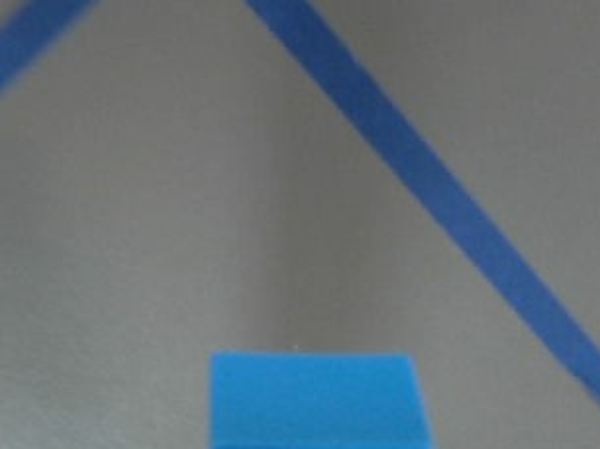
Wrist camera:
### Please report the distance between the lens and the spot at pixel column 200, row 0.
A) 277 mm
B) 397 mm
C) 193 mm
C) 193 mm

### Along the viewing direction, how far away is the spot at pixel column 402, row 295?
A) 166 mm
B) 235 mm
B) 235 mm

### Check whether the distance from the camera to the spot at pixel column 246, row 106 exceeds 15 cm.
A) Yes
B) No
A) Yes

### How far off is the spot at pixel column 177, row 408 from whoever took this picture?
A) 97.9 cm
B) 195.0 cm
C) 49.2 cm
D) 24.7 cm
D) 24.7 cm

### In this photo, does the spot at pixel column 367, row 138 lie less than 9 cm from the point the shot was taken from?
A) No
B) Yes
A) No

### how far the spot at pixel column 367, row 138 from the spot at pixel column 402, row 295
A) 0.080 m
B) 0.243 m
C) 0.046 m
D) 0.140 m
C) 0.046 m

